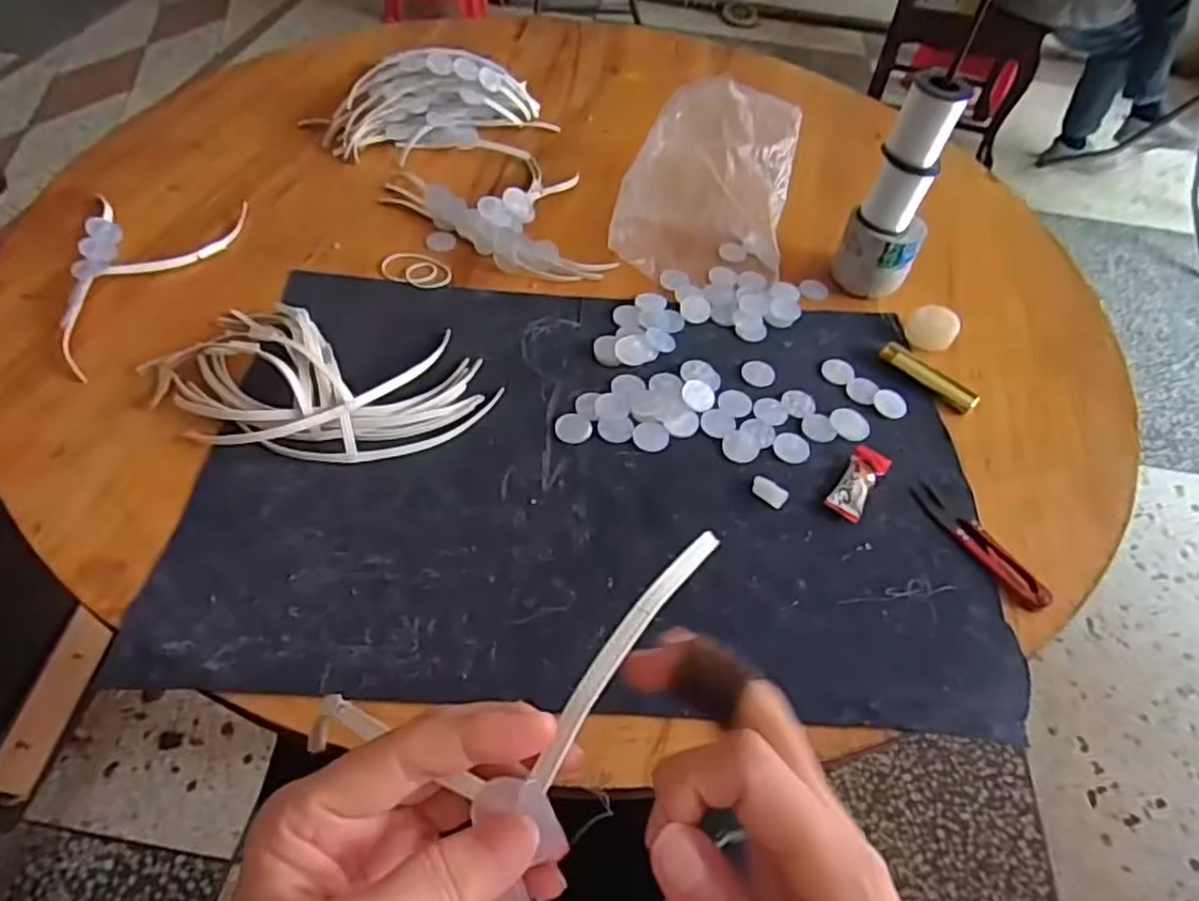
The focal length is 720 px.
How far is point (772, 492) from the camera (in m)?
0.478
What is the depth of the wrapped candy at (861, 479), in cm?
49.5
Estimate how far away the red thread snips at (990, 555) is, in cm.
47.5
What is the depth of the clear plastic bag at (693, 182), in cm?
66.8
